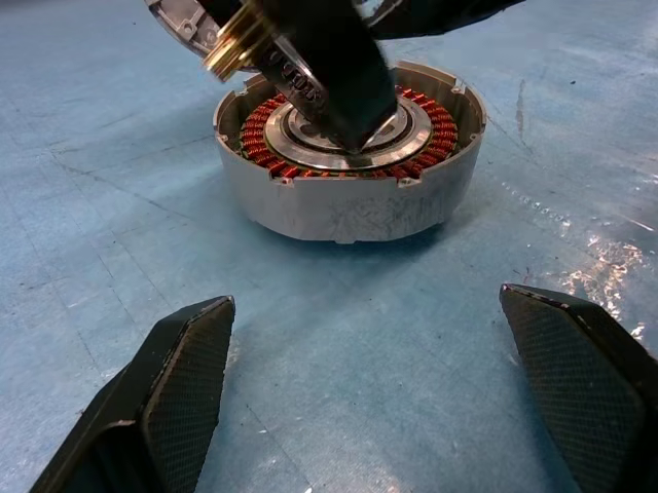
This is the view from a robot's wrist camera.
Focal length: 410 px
point <395, 416> distance from lens (m):
0.102
range to point <527, 389> (m):
0.105
point <101, 365> distance from lens (m):
0.115
measured depth of point <304, 281> (m):
0.132
